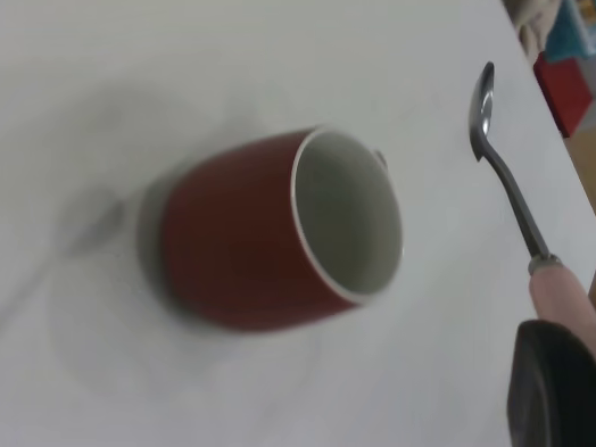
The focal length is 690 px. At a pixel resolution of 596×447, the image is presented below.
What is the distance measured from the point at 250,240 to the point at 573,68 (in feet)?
4.826

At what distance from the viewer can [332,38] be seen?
0.494 m

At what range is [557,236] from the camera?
2.417 ft

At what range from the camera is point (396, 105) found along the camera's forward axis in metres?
0.541

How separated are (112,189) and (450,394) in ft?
0.985

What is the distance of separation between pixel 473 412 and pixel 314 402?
185 millimetres

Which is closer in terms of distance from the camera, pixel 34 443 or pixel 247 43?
pixel 34 443

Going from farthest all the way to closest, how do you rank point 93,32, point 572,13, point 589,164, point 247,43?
point 589,164, point 572,13, point 247,43, point 93,32

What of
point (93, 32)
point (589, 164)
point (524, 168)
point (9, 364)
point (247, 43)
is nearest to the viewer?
point (9, 364)

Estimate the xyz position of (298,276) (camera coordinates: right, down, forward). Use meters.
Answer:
(0.000, 0.022, 0.283)

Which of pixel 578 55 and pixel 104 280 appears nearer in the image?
pixel 104 280

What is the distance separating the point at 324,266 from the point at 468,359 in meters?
0.258

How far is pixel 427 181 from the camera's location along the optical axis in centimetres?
54.7

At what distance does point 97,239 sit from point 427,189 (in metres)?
0.302

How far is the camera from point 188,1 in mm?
392

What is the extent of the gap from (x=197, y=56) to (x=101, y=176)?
4.00 inches

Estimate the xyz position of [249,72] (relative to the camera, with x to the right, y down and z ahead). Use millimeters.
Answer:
(-29, -90, 415)

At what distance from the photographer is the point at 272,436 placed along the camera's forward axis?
0.362 metres

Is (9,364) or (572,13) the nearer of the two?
(9,364)

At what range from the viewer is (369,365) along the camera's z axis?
43.6cm

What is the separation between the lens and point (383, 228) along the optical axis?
331 millimetres

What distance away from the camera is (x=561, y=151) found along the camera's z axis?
807 millimetres

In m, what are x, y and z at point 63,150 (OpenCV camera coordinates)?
(-0.102, -0.032, 0.310)
